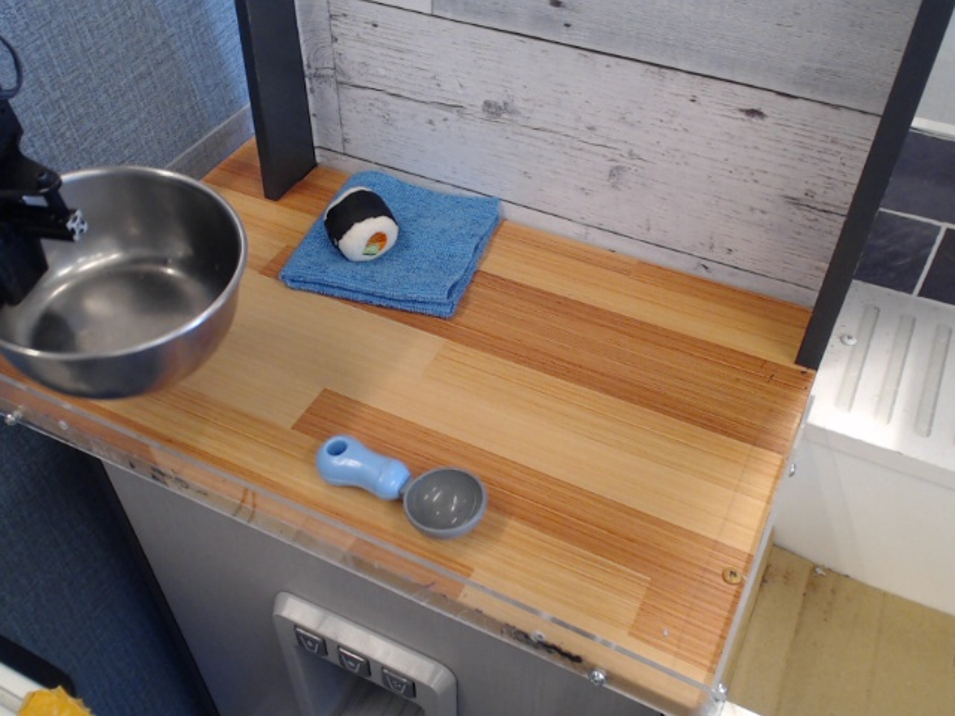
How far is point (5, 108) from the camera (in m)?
0.384
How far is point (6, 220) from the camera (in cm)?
38.3
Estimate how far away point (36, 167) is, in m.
0.372
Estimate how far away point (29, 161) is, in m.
0.376
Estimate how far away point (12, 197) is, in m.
0.387
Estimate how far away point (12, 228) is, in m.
0.386
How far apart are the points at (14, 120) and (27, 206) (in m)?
0.039
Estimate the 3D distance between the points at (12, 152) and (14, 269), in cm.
5.0
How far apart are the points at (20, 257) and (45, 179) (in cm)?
5.9
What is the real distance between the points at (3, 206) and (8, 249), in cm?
1.9
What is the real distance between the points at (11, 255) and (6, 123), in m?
0.056
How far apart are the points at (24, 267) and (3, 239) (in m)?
0.029
